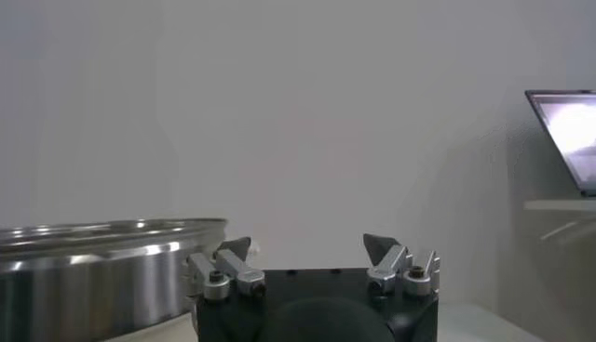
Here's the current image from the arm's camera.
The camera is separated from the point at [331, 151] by 68.1 cm.
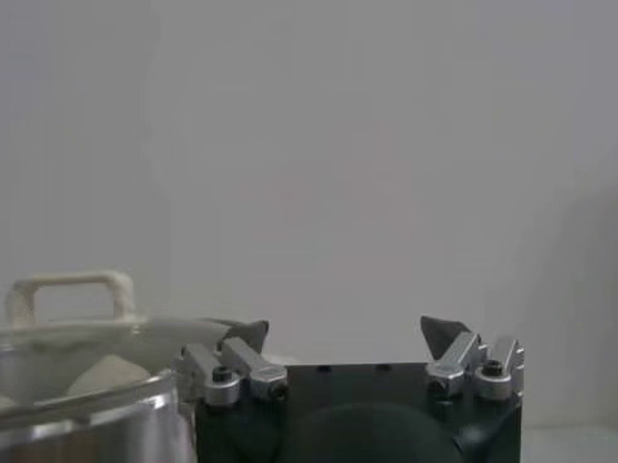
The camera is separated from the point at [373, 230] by 64.7 cm.
